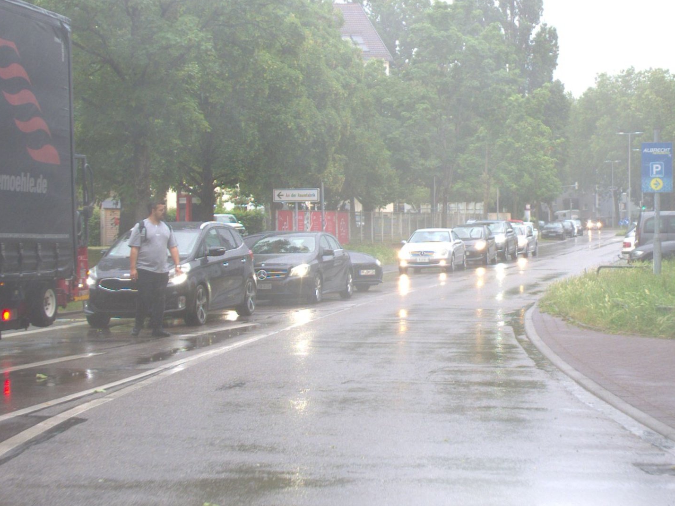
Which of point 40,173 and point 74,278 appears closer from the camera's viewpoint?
point 40,173

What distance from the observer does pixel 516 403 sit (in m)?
14.0

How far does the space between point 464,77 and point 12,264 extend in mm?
57848

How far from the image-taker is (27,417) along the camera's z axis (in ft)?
39.0

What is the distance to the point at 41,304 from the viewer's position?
19.5 m

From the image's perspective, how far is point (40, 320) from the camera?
19633 mm

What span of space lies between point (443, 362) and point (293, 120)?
32579 millimetres

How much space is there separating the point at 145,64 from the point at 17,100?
15.5 m

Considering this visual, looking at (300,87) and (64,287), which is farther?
(300,87)

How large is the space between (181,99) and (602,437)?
23.9 meters

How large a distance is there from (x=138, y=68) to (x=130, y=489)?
2889 centimetres

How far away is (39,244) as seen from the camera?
18.7 metres

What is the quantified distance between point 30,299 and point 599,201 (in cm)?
1130

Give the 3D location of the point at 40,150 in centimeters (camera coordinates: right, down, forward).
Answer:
(-341, -116, 1866)

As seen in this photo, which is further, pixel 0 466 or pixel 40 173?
pixel 40 173

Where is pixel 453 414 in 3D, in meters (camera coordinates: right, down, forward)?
(0.93, 1.29, 13.01)

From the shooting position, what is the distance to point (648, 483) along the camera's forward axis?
9800 millimetres

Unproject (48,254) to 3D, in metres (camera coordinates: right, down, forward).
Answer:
(-3.34, 0.02, 18.82)

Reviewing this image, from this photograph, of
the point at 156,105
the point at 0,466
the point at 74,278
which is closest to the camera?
the point at 0,466

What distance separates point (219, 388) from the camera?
14613 mm

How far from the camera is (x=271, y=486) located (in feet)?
29.9

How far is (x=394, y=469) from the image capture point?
1011 cm

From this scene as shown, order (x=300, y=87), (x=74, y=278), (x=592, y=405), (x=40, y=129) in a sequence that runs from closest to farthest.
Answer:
(x=592, y=405), (x=40, y=129), (x=74, y=278), (x=300, y=87)
